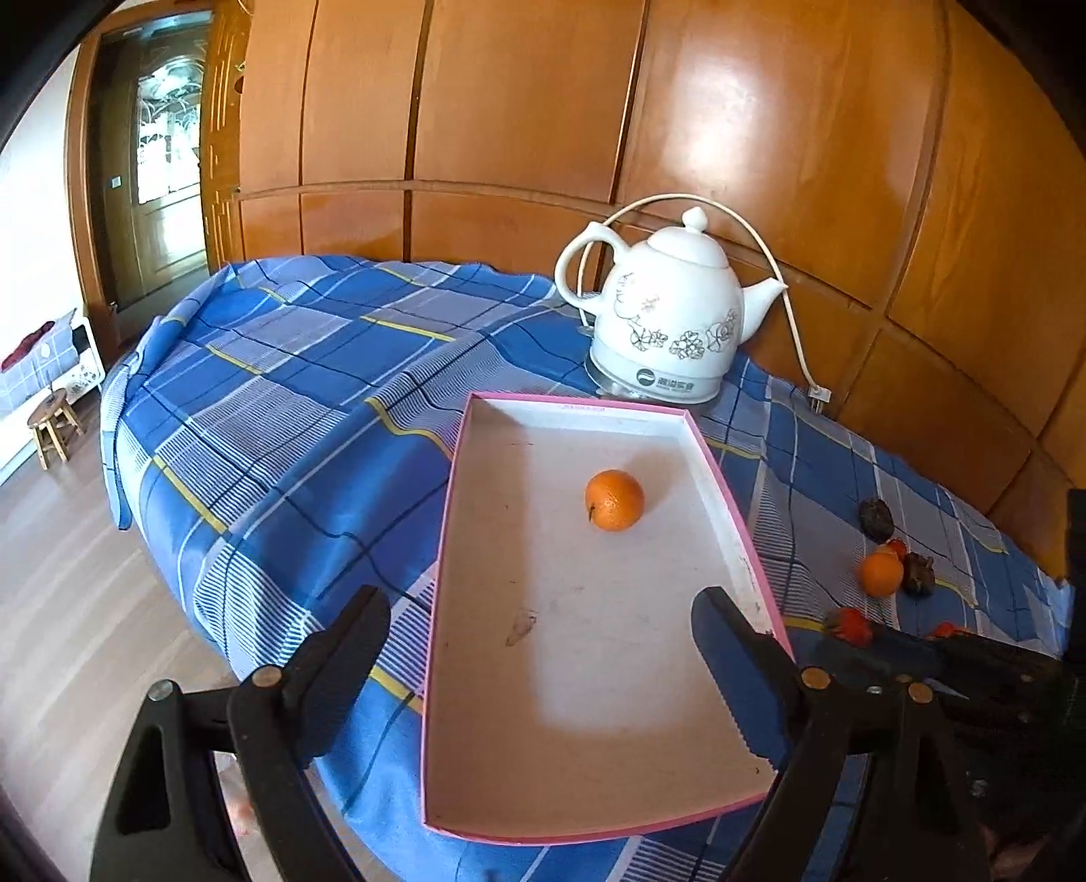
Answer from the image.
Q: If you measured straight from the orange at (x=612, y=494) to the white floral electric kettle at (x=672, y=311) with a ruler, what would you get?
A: It comes to 0.190 m.
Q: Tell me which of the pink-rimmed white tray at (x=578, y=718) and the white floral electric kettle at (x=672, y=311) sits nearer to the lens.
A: The pink-rimmed white tray is the nearer one.
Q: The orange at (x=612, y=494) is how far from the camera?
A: The camera is 0.254 m from the orange at (x=612, y=494).
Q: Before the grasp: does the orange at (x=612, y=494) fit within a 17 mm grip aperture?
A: nope
